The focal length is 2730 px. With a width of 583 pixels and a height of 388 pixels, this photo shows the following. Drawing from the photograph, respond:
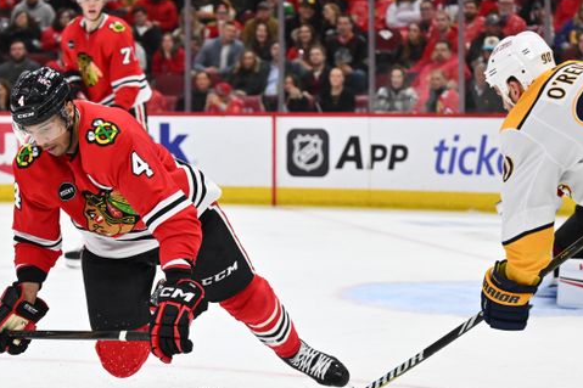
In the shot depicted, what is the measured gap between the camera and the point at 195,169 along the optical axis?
689cm

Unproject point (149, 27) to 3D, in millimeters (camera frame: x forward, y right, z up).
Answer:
(20599, -1073, 1256)

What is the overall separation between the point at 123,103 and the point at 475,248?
2.58 meters

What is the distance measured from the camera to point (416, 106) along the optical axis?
61.6 ft

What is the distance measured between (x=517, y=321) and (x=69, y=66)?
7546 millimetres

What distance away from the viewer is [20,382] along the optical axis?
25.9ft

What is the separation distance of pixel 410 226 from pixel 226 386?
8.98 m

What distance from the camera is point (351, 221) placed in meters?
17.4

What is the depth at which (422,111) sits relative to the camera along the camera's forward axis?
18747 mm

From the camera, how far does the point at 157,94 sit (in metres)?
20.1

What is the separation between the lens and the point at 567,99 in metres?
5.66

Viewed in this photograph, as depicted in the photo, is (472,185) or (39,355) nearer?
(39,355)

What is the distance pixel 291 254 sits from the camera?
14.2m

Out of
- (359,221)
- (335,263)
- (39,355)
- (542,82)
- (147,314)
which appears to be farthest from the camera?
(359,221)

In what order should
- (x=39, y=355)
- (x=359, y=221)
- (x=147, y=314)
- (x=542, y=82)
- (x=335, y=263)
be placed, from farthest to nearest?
(x=359, y=221), (x=335, y=263), (x=39, y=355), (x=147, y=314), (x=542, y=82)

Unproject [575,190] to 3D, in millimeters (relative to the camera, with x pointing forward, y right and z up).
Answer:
(5899, 611, 8)

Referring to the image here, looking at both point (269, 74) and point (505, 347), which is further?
point (269, 74)

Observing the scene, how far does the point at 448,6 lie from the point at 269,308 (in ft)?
40.1

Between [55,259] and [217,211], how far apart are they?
1.54ft

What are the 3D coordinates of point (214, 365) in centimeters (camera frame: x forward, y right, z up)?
(842, -24, -53)

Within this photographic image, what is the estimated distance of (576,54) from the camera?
18035 mm

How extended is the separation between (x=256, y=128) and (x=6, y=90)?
191 cm

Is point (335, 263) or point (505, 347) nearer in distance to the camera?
point (505, 347)
